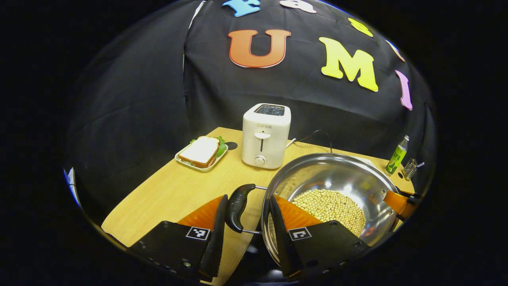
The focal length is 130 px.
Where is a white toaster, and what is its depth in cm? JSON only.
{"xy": [267, 118], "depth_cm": 28.1}
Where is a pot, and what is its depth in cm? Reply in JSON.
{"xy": [330, 171], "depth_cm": 22.7}
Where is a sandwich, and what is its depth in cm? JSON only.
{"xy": [198, 154], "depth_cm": 31.5}
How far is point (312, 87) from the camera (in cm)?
48.1
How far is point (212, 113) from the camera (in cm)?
61.8
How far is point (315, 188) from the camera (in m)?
0.224
